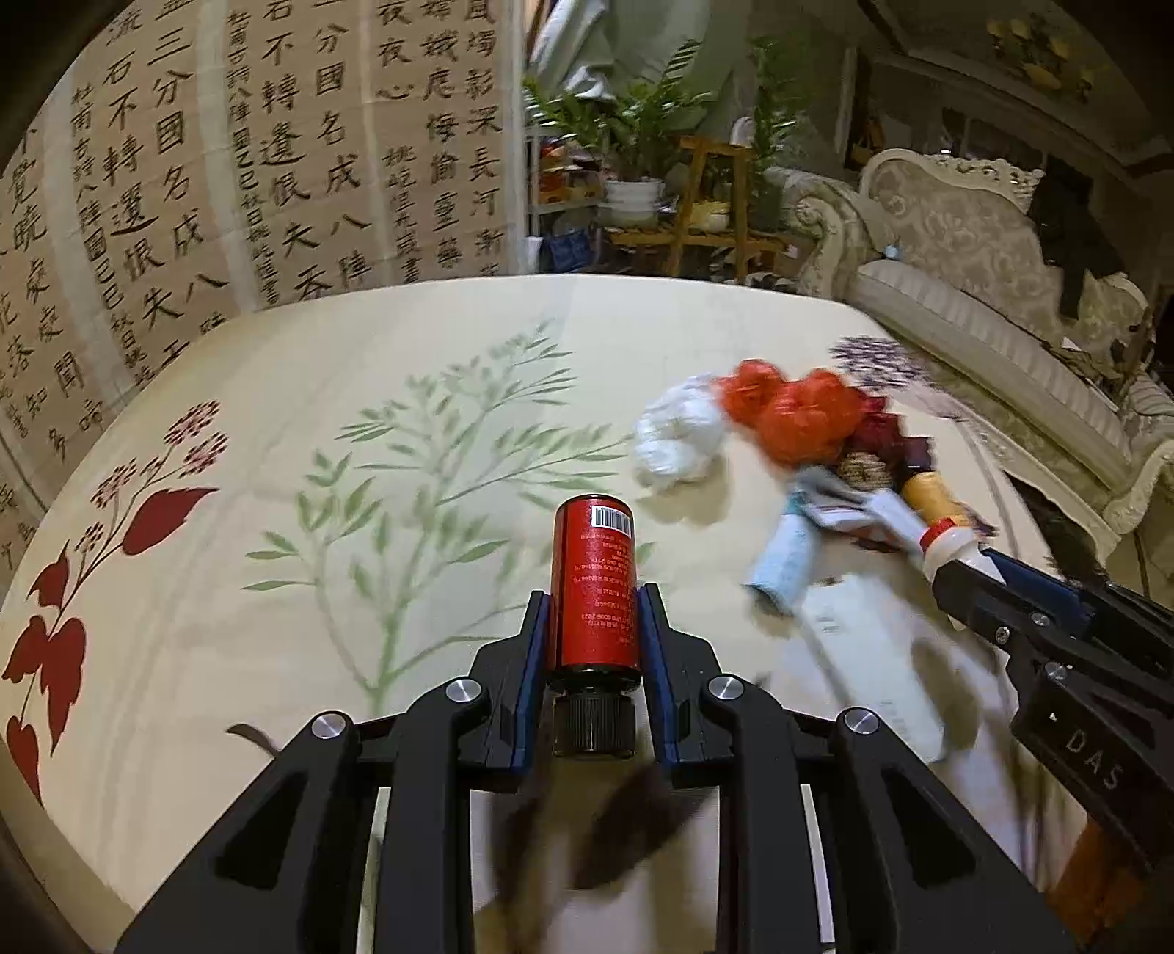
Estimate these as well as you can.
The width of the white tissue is 0.043 metres.
